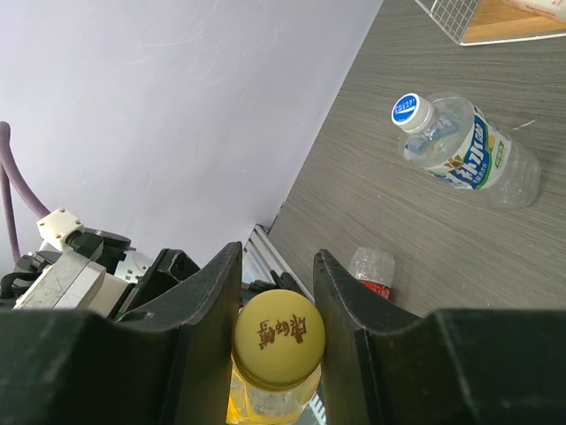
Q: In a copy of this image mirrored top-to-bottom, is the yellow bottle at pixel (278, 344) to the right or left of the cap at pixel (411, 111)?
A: left
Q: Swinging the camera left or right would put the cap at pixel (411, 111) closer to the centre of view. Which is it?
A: right
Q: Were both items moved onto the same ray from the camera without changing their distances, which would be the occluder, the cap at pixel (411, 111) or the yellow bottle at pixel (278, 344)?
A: the yellow bottle
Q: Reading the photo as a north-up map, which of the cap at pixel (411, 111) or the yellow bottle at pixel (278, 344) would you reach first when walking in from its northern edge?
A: the cap
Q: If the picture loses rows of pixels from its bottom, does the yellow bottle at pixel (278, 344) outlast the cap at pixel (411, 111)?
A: no
